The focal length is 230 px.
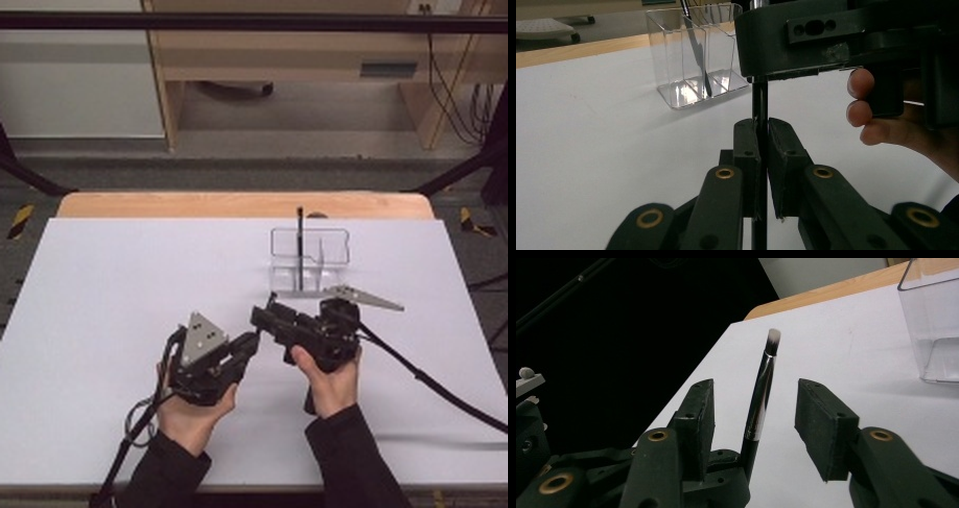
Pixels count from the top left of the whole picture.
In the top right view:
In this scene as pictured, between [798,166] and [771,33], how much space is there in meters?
0.04

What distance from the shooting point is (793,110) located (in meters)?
0.32

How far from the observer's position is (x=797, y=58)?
0.227ft

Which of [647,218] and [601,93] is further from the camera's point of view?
[601,93]

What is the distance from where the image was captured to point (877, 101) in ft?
0.47

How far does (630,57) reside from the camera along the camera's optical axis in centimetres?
36.7

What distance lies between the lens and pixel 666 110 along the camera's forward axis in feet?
0.94

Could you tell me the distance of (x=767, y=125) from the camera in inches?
3.59

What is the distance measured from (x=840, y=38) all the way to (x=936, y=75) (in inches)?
3.32

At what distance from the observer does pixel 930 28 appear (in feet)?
0.22

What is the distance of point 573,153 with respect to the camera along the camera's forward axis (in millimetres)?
223

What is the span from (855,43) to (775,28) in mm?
24

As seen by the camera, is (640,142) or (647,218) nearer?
(647,218)

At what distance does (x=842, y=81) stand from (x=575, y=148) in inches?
15.77

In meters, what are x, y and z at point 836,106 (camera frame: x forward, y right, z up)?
(0.340, 0.148, 0.028)

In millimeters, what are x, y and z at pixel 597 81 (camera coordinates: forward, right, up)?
(312, -195, 62)

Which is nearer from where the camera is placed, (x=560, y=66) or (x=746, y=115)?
(x=746, y=115)

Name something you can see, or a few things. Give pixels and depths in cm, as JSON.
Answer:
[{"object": "organizer", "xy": [696, 57], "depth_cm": 25.6}]
